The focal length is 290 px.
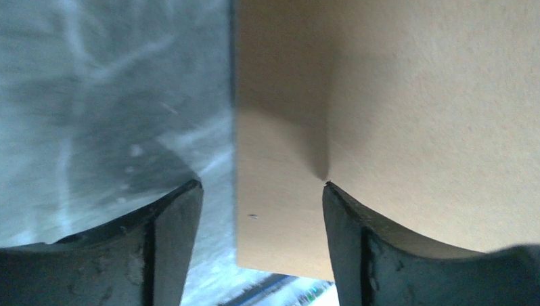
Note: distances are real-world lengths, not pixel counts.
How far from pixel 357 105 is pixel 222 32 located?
6.2cm

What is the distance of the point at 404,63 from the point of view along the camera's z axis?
0.106 meters

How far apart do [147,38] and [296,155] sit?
0.089 metres

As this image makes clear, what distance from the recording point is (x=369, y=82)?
0.114 m

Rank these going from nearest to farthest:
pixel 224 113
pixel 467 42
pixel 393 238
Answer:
1. pixel 393 238
2. pixel 467 42
3. pixel 224 113

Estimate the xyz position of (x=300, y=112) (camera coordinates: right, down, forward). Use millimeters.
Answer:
(13, -18, 128)

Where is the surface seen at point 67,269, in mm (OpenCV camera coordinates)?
(-37, 21, 53)

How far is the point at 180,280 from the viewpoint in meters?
0.117

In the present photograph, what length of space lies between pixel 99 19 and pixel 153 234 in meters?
0.062

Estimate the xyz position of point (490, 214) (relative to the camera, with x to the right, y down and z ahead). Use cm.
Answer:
(12.1, 3.4, 15.8)

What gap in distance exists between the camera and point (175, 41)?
8.9 cm

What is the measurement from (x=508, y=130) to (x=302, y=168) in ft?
0.301

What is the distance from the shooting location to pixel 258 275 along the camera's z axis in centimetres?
38.4

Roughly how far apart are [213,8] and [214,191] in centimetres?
10.4

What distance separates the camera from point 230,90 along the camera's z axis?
0.381 feet

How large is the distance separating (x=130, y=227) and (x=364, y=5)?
3.95 inches

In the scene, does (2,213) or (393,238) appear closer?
(393,238)

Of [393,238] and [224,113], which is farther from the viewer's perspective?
[224,113]

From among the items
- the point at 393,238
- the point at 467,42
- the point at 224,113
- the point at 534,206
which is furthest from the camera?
the point at 534,206

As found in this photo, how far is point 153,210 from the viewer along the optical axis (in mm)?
100

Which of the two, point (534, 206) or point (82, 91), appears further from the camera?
point (534, 206)

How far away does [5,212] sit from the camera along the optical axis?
0.102 m

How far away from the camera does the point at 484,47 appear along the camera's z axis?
0.322 ft
